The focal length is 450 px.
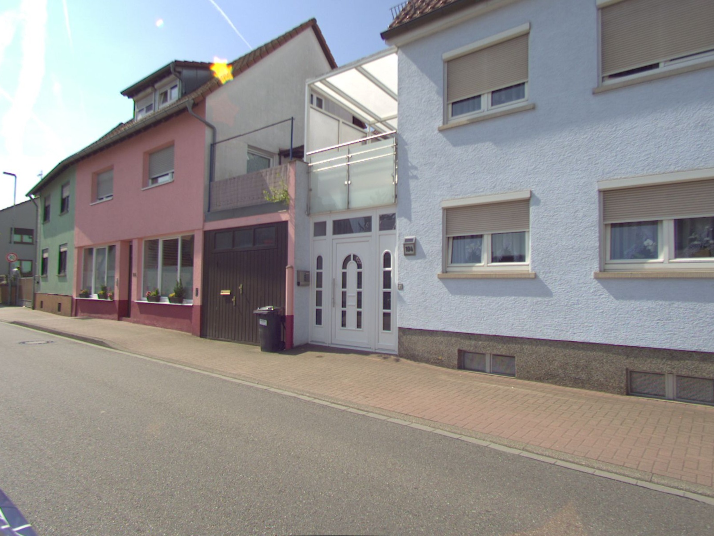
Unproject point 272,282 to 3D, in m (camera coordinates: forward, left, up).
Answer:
(10.02, 1.92, -0.32)

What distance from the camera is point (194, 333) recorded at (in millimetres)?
11613

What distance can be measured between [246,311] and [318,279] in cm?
206

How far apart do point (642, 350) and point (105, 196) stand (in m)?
16.9

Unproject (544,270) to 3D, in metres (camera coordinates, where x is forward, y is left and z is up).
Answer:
(6.80, -2.80, -0.04)

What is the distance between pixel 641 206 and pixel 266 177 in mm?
7382

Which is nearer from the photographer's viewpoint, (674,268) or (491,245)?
(674,268)

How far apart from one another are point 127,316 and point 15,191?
20.0 metres

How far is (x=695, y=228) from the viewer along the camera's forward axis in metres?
6.08

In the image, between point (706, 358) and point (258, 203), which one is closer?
point (706, 358)

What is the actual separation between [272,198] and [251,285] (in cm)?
205

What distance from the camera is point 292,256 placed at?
9.56 m

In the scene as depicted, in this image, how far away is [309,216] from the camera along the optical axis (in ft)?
32.2

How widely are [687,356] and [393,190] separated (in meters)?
5.10

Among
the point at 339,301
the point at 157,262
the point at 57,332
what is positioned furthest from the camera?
the point at 157,262

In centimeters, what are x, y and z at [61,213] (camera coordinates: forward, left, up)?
(1958, 1337, 240)

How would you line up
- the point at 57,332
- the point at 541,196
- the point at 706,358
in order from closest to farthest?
the point at 706,358 < the point at 541,196 < the point at 57,332

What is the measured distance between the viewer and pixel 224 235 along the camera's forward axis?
1200 centimetres

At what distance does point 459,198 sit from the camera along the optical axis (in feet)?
25.2

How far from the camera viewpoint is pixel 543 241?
22.5ft

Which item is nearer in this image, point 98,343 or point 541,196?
point 541,196

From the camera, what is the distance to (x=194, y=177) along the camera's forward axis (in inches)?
471

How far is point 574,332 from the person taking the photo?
653cm
